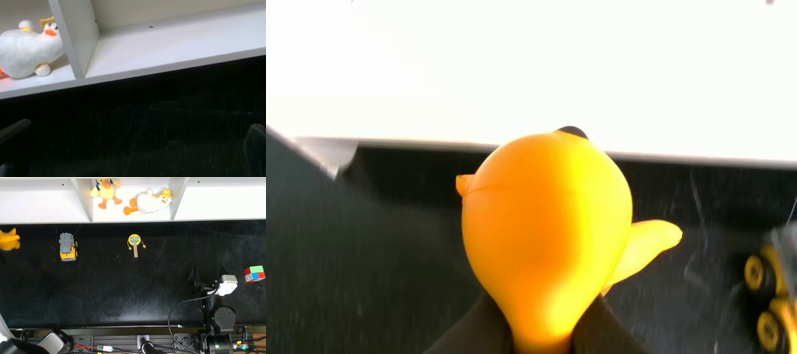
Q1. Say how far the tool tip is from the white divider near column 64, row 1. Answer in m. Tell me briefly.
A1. Close to 0.242 meters.

